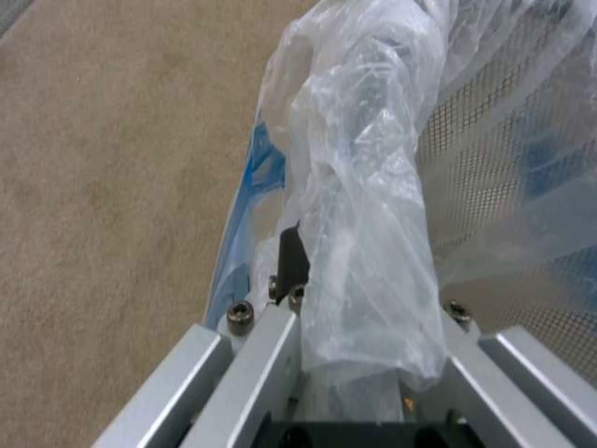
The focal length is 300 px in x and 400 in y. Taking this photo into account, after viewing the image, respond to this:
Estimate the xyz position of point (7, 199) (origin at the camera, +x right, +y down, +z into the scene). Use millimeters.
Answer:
(-431, -29, 440)

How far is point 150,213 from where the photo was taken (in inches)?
18.20

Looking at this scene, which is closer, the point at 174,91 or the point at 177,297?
the point at 177,297

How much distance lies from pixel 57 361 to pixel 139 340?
100 millimetres

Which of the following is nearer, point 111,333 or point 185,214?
point 111,333

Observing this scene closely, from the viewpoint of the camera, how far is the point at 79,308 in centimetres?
40.8

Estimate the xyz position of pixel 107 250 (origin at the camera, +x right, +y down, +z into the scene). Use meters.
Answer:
(-0.278, 0.027, 0.436)

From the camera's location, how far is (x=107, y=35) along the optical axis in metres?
0.56

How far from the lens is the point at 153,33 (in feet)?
1.88

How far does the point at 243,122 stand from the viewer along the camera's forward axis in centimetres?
53.8

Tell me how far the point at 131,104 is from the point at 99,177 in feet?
0.38

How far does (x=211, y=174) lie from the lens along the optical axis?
497 mm

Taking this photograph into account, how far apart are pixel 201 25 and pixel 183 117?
0.17 m

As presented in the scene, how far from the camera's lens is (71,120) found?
493 millimetres

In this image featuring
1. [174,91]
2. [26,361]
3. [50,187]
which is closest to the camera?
[26,361]

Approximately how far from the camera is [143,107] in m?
0.52

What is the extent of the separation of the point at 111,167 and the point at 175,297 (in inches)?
7.74

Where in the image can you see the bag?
(366,206)

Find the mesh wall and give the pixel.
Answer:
(497, 186)
